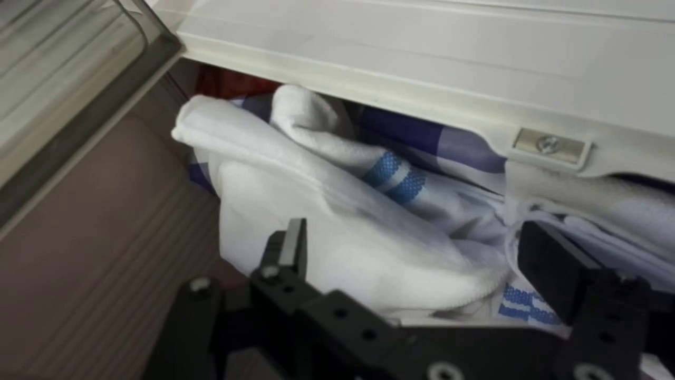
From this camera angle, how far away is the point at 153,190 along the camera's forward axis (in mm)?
274

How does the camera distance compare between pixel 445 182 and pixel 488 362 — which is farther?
pixel 445 182

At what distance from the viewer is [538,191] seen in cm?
13.8

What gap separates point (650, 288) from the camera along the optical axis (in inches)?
4.64

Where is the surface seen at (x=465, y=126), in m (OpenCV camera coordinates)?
(0.044, -0.022, 0.133)

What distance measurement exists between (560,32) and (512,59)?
1.8 centimetres

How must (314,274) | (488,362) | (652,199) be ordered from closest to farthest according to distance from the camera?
1. (488,362)
2. (652,199)
3. (314,274)

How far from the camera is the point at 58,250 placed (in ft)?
0.763

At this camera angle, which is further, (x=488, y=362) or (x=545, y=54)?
(x=545, y=54)

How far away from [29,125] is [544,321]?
0.246m

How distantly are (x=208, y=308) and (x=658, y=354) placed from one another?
13.1 cm

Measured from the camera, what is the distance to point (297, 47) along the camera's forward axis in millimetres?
166

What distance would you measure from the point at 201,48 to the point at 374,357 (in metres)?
0.182

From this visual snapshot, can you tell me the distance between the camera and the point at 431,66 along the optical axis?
0.452 ft

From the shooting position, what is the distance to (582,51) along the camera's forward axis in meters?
0.121

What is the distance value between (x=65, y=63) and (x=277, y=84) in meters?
0.101

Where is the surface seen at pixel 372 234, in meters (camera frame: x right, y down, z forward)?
(0.016, 0.020, 0.179)

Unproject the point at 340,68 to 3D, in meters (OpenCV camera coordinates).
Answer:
(0.001, -0.048, 0.152)

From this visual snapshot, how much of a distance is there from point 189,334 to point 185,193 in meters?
0.229

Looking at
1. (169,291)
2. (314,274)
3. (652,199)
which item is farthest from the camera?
(169,291)

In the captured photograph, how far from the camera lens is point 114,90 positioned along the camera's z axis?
0.634 ft

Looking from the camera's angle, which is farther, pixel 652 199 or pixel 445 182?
pixel 445 182

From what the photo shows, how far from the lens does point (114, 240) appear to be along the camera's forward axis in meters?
0.262
